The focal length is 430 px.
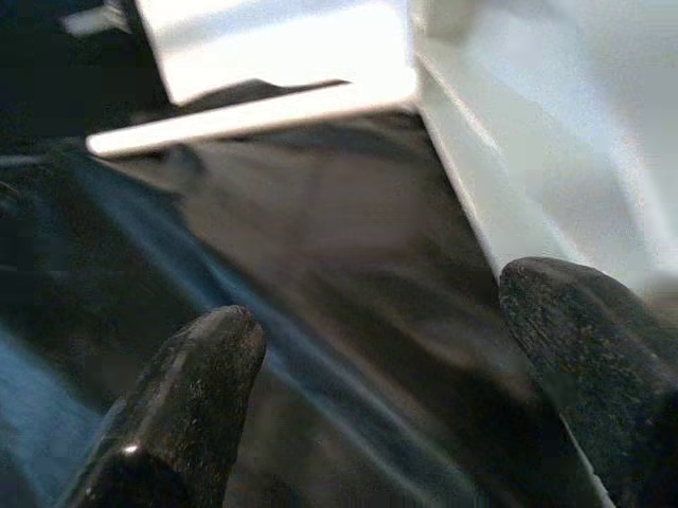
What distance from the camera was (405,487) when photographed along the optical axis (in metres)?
0.14

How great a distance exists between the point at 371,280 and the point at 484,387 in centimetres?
9.2

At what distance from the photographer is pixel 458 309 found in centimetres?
21.8

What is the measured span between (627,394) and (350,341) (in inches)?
5.74

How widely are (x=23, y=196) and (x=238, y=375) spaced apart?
421 millimetres

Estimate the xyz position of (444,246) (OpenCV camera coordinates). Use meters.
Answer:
(0.067, -0.001, 0.276)

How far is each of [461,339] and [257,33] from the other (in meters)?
0.51

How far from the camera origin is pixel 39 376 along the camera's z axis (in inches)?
7.62

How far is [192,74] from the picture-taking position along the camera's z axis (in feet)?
1.95

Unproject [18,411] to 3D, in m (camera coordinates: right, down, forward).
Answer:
(-0.134, 0.068, 0.177)

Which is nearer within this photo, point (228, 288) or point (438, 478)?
point (438, 478)

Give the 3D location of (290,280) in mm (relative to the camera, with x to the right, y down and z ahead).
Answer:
(-29, 19, 250)

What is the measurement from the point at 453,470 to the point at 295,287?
0.13 metres

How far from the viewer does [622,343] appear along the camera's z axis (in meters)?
0.06

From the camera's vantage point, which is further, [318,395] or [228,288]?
[228,288]

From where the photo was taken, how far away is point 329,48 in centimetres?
55.3

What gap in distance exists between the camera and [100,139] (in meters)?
0.48

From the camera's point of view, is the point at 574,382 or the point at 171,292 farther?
the point at 171,292

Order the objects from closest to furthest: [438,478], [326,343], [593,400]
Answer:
1. [593,400]
2. [438,478]
3. [326,343]

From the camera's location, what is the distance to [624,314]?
6.6cm

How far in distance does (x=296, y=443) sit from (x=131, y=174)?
0.37 meters

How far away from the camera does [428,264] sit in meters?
0.26

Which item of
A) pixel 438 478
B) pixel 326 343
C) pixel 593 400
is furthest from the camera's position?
pixel 326 343
